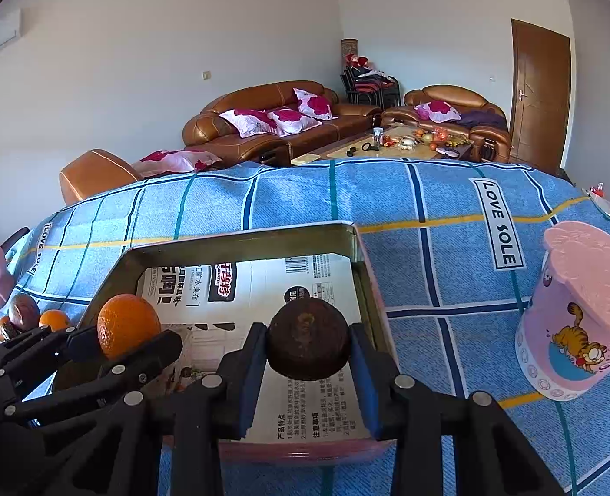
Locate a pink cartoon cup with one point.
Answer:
(584, 318)

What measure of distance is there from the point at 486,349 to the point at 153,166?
145.1 cm

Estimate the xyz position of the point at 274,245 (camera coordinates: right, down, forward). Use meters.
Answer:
(-0.024, -0.002, 0.208)

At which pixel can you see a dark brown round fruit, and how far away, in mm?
(308, 339), 103 mm

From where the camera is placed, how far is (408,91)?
10.573ft

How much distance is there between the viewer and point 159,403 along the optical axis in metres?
0.064

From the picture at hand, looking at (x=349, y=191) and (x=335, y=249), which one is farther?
(x=349, y=191)

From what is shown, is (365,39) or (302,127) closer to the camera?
(302,127)

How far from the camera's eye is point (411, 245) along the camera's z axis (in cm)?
20.9

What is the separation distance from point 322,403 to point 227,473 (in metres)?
0.068

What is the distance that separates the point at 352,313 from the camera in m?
0.180

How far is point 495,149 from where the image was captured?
2.115m

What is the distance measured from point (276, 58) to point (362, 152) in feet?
7.175

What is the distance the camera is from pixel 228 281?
0.213 m

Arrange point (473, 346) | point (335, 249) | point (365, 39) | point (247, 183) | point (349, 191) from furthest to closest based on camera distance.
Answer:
point (365, 39) → point (247, 183) → point (349, 191) → point (335, 249) → point (473, 346)

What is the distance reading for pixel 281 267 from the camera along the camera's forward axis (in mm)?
215

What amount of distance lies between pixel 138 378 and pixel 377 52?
14.594 ft

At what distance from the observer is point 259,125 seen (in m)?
1.976

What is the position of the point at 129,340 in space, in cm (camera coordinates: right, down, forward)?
(-9.4, 4.8, 11.3)
